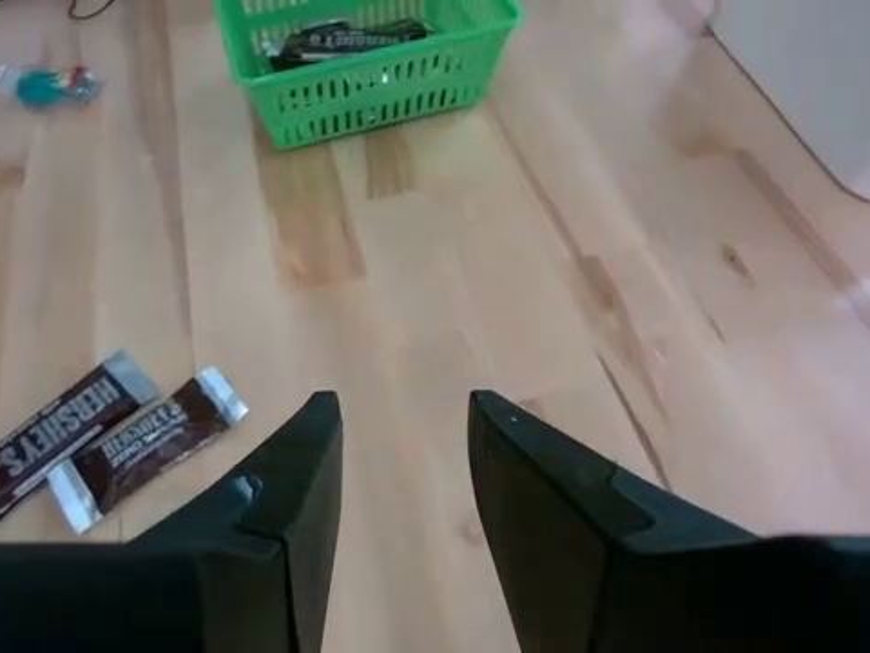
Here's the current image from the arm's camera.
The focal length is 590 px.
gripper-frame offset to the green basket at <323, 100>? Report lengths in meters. left by 0.031 m / up by 0.055 m / forward by 0.235 m
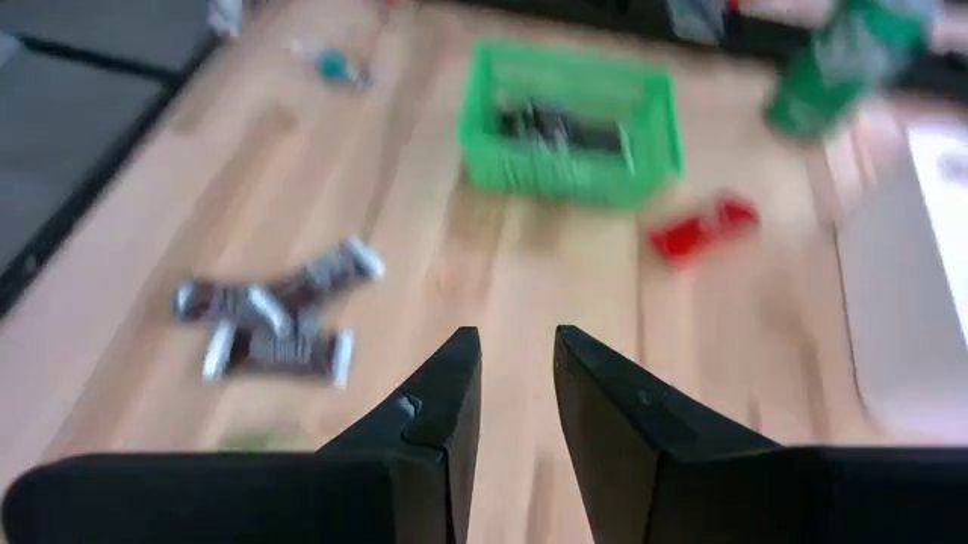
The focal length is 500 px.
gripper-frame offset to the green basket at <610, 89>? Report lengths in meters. right by 0.091 m / up by 0.051 m / forward by 0.318 m
